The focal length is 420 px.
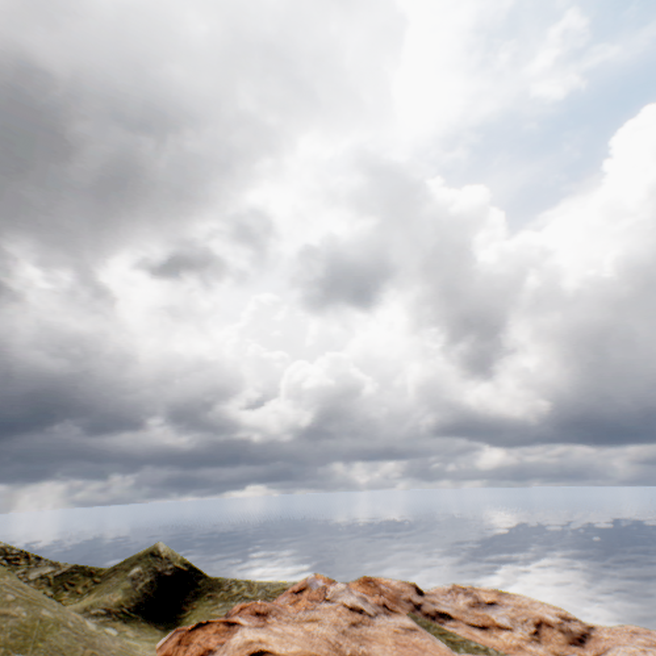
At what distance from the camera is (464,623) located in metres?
33.4

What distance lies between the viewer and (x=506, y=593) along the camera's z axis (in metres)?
40.7

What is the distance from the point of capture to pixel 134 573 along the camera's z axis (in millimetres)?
33768

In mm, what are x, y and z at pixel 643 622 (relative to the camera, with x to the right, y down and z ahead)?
(49039, 46197, 65638)

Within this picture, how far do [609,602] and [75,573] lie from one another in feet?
281

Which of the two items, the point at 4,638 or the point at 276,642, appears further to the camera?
the point at 276,642

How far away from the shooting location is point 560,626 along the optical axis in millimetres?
35509

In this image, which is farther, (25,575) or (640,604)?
(640,604)

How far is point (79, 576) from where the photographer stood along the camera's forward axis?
36576 millimetres

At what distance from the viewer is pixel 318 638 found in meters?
22.5

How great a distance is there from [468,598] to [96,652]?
3152 centimetres

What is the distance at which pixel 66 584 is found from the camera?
3567cm

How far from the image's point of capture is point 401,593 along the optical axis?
110 feet

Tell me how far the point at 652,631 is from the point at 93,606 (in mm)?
48537

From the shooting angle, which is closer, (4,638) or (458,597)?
(4,638)

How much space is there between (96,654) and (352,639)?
43.1 feet

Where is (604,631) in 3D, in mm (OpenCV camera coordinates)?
(23911, 26544, 36562)

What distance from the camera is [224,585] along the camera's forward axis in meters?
34.4

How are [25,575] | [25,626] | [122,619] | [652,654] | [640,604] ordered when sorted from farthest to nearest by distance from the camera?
[640,604] > [25,575] > [652,654] > [122,619] > [25,626]

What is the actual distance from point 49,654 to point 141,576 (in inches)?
809

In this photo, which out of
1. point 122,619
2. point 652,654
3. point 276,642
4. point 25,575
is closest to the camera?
point 276,642

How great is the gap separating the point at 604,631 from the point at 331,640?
95.7 ft

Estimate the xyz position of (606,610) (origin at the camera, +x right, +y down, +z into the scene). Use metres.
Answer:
(46.79, 47.92, 70.87)
